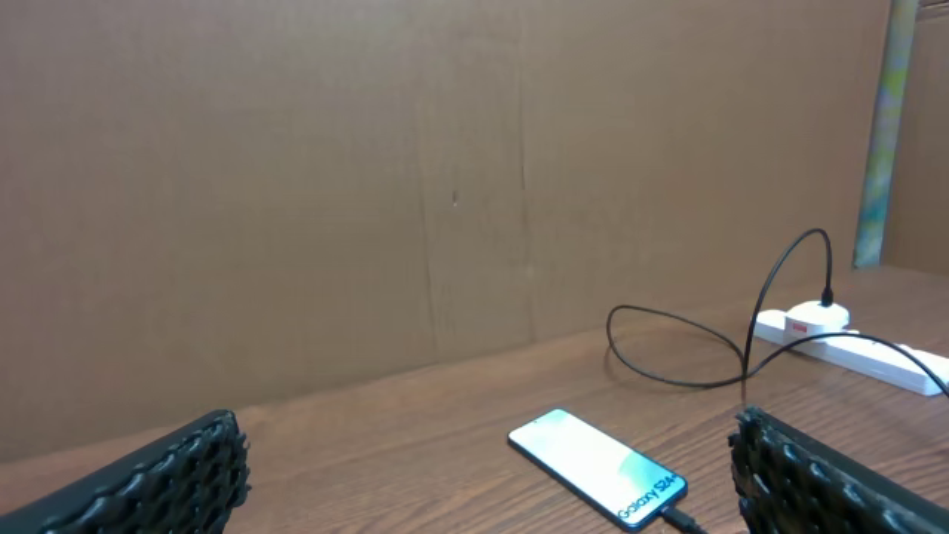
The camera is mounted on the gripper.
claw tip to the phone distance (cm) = 35.7
